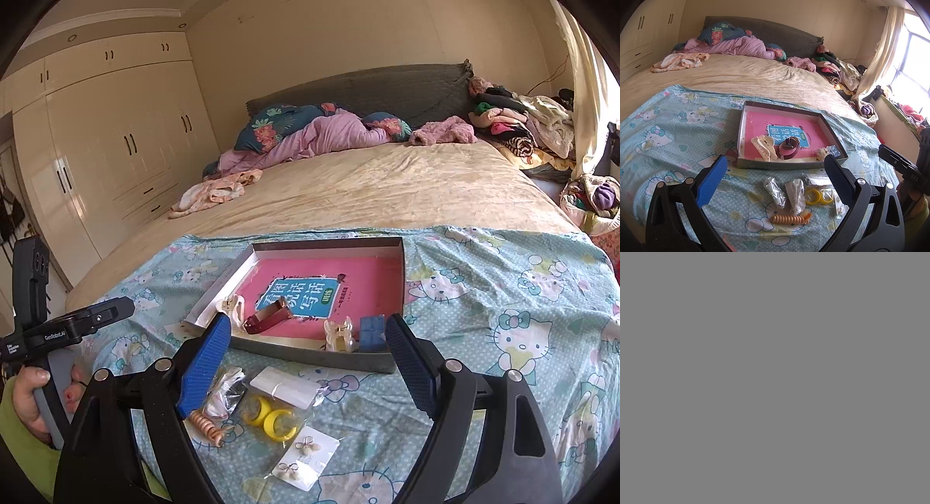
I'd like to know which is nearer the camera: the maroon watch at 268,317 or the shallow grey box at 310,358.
shallow grey box
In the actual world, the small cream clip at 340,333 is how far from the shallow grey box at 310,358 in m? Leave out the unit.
0.044
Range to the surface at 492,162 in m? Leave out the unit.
0.711
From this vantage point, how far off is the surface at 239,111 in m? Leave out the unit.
2.332
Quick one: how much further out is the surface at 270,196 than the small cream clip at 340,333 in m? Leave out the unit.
0.632
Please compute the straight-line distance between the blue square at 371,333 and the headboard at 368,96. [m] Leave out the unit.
2.014
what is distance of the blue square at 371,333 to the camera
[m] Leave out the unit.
0.247
